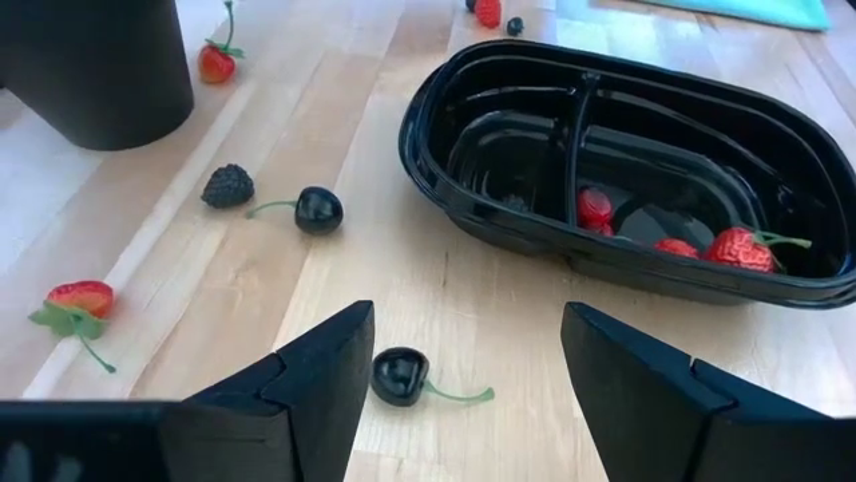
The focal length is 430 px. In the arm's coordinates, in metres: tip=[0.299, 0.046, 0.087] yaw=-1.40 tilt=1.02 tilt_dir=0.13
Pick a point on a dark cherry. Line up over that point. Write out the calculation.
Dark cherry: at (399, 375)
Going straight down, the gripper lands at: (440, 429)
Offset right in the picture ≈ -0.018 m
Offset up in the picture ≈ 0.016 m
Picture right, in the arm's axes = (cos(yaw), sin(yaw)) = (cos(-1.40), sin(-1.40)) = (0.170, -0.985)
Picture up, in the arm's axes = (-sin(yaw), cos(yaw)) = (0.985, 0.170)
Move = offset right × picture right + offset up × picture up = -0.018 × (0.170, -0.985) + 0.016 × (0.985, 0.170) = (0.013, 0.020) m
Target = tip + move = (0.299, 0.046) + (0.013, 0.020) = (0.312, 0.066) m
Length of the move = √(0.013² + 0.020²) = 0.024 m
Lined up before the move (within 0.02 m)? 0.024 ≥ 0.02, so no
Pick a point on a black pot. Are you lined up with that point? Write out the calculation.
Black pot: at (92, 67)
Going straight down, the gripper lands at: (440, 429)
Offset right in the picture ≈ -0.180 m
Offset up in the picture ≈ 0.151 m
Picture right, in the arm's axes = (cos(yaw), sin(yaw)) = (cos(-1.40), sin(-1.40)) = (0.170, -0.985)
Picture up, in the arm's axes = (-sin(yaw), cos(yaw)) = (0.985, 0.170)
Move = offset right × picture right + offset up × picture up = -0.180 × (0.170, -0.985) + 0.151 × (0.985, 0.170) = (0.118, 0.203) m
Target = tip + move = (0.299, 0.046) + (0.118, 0.203) = (0.417, 0.249) m
Length of the move = √(0.118² + 0.203²) = 0.235 m
Lined up (within 0.02 m)? 0.235 ≥ 0.02, so no
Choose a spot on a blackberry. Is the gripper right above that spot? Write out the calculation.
Blackberry: at (229, 186)
Going straight down, the gripper lands at: (440, 429)
Offset right in the picture ≈ -0.116 m
Offset up in the picture ≈ 0.117 m
Picture right, in the arm's axes = (cos(yaw), sin(yaw)) = (cos(-1.40), sin(-1.40)) = (0.170, -0.985)
Picture up, in the arm's axes = (-sin(yaw), cos(yaw)) = (0.985, 0.170)
Move = offset right × picture right + offset up × picture up = -0.116 × (0.170, -0.985) + 0.117 × (0.985, 0.170) = (0.096, 0.134) m
Target = tip + move = (0.299, 0.046) + (0.096, 0.134) = (0.395, 0.180) m
Length of the move = √(0.096² + 0.134²) = 0.165 m
Lined up (within 0.02 m)? 0.165 ≥ 0.02, so no
